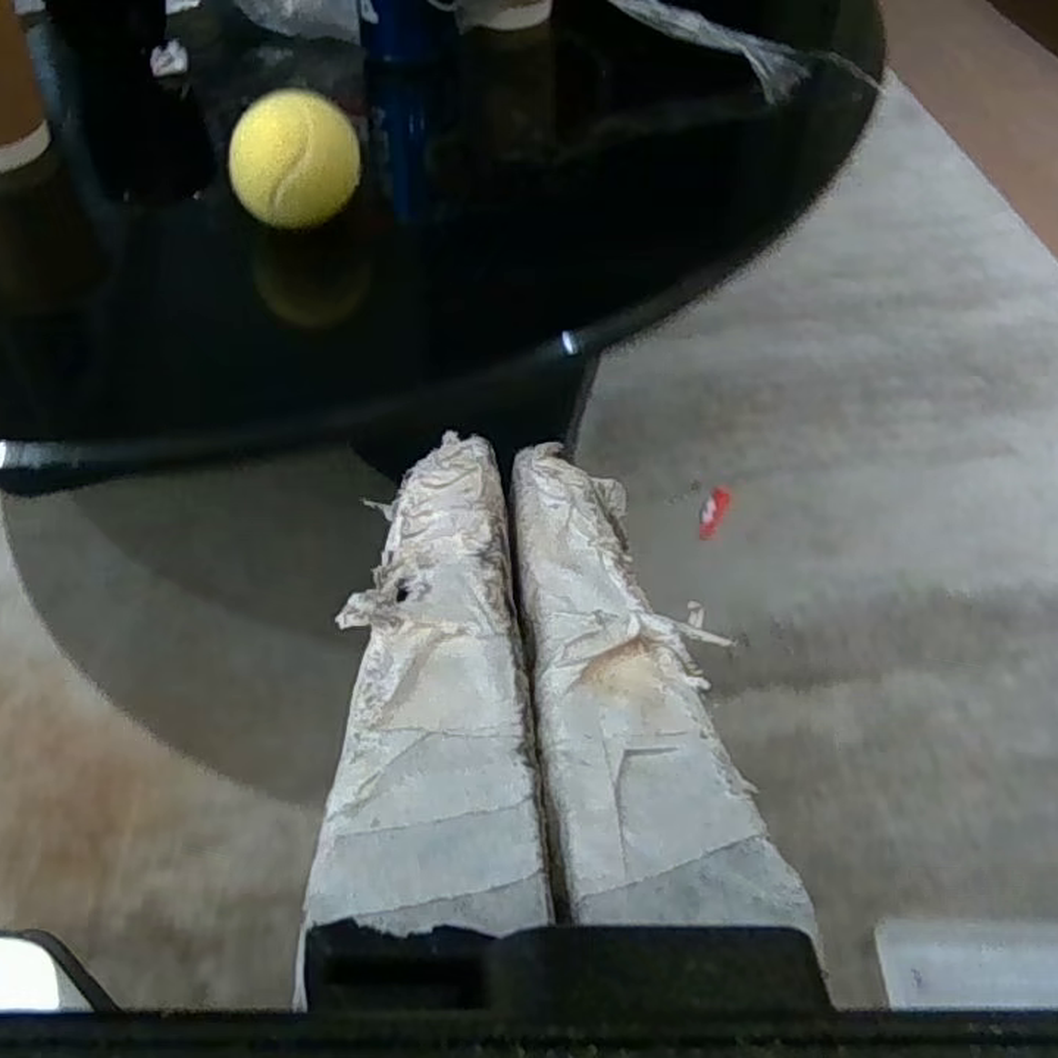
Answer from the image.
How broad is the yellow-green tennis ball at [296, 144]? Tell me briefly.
Roughly 64 millimetres.

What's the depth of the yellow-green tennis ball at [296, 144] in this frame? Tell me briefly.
About 456 millimetres from the camera.

